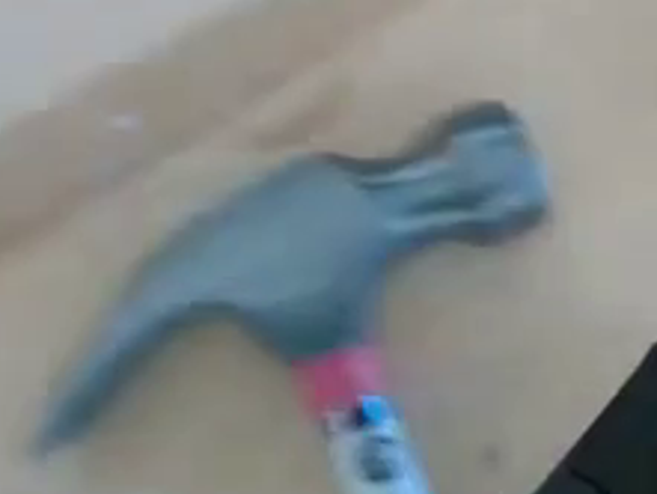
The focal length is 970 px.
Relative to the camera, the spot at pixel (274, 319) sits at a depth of 0.146 meters.
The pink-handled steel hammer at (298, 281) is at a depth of 0.146 meters.
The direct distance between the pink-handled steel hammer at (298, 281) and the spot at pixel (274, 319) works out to 0.006 meters.
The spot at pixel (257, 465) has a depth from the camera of 0.148 meters.
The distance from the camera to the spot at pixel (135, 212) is 0.150 meters.
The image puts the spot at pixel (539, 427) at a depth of 0.148 meters.
